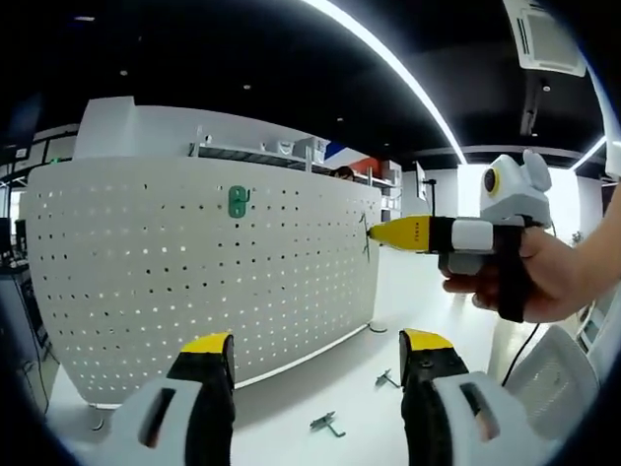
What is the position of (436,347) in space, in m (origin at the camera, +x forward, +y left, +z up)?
(0.076, -0.060, -0.055)

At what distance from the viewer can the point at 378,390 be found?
0.277 metres

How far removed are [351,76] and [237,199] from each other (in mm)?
2679

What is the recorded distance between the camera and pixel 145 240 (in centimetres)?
19.3

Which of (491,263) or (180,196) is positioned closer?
(491,263)

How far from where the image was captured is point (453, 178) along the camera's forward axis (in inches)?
173.08

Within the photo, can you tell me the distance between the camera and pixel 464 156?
384.4 centimetres

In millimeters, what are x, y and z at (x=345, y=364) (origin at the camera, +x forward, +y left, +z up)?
(365, -71, -270)

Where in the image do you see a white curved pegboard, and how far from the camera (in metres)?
[202,273], 0.246 metres

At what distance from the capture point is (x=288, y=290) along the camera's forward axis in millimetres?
341

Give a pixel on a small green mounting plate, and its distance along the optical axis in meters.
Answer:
[239, 200], 0.273 meters

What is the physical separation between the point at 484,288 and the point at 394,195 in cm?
485.0

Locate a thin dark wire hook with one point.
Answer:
[366, 236]

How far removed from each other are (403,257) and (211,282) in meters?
1.481

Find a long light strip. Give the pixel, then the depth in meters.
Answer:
(390, 65), 1.446 meters

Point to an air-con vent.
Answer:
(548, 36)

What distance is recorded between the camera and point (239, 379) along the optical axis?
28.2 centimetres

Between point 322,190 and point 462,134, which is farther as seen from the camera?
point 462,134

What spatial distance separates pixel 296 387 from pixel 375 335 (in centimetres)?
26.2

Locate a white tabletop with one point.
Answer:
[320,391]

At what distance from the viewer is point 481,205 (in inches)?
6.33

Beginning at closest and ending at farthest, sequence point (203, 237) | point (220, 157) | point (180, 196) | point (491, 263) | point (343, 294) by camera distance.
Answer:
point (491, 263)
point (180, 196)
point (203, 237)
point (343, 294)
point (220, 157)

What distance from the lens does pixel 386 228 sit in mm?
152
